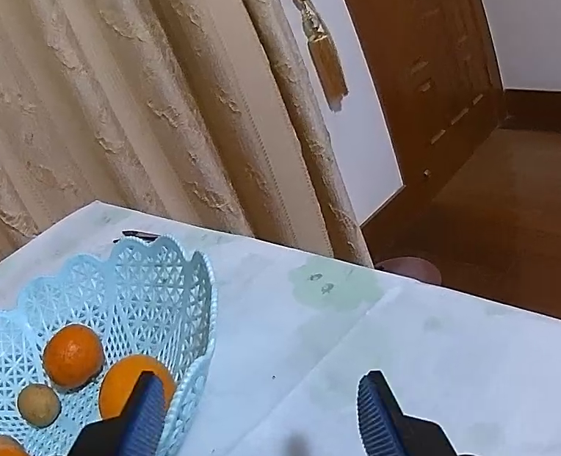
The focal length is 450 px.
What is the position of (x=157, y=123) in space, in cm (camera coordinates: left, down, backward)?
(23.9, -20.8, -85.1)

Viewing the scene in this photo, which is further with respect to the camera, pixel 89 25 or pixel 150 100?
pixel 150 100

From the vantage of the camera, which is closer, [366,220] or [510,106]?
[366,220]

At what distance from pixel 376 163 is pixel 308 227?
0.522 m

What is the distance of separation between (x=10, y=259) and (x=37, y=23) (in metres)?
0.443

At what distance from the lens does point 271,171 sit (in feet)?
3.182

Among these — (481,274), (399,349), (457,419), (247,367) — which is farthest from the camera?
(481,274)

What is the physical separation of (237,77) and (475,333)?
80.1cm

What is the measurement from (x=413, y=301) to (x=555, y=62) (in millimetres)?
2182

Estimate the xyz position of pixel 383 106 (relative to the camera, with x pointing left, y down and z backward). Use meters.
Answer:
(-0.345, -0.408, -1.451)

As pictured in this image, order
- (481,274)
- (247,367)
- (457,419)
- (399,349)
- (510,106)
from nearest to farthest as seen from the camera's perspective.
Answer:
(457,419), (399,349), (247,367), (481,274), (510,106)

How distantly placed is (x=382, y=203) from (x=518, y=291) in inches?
21.54

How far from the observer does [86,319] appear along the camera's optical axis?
0.274 meters

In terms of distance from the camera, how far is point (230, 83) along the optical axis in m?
0.881

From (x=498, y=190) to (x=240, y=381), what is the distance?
5.646 ft

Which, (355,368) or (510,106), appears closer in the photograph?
(355,368)

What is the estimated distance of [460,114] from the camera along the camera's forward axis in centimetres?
181.7

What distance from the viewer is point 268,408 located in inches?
7.50

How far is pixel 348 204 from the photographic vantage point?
1.120 meters

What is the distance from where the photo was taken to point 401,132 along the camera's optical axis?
1537 mm

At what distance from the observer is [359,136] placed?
1386mm

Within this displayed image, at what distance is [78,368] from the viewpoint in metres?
0.231

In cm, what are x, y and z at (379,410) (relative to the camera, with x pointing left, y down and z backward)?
(-2.3, 4.2, -9.7)
